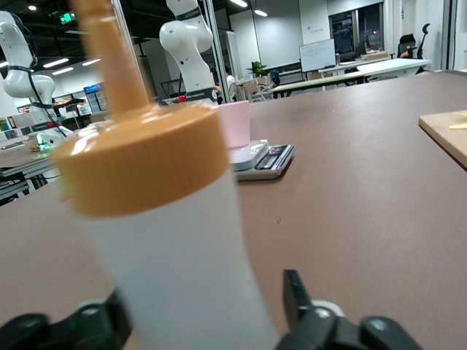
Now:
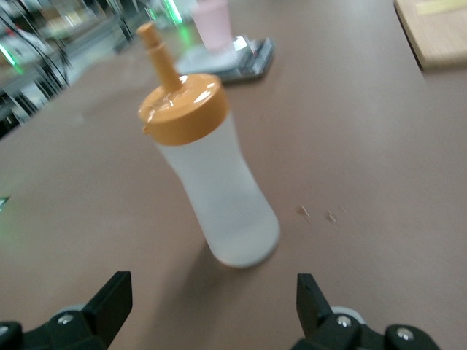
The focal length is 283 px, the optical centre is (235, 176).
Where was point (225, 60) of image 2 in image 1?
[241, 158]
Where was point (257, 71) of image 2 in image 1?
[275, 170]
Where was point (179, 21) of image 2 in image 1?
hidden
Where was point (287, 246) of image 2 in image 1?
out of view
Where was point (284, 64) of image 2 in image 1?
[306, 167]
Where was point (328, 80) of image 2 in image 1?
[359, 185]
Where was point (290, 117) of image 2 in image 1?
[314, 222]
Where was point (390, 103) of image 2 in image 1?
[448, 216]
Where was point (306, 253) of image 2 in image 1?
out of view
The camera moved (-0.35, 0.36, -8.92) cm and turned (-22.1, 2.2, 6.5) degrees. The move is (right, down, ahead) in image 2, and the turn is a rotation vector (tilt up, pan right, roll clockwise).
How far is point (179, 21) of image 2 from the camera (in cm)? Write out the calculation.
Same point in image 1: hidden, so can't triangulate
Depth by eye ≈ 105.5 cm
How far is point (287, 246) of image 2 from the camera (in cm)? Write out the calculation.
Same point in image 1: out of view, so can't triangulate
Depth by eye ≈ 25.8 cm
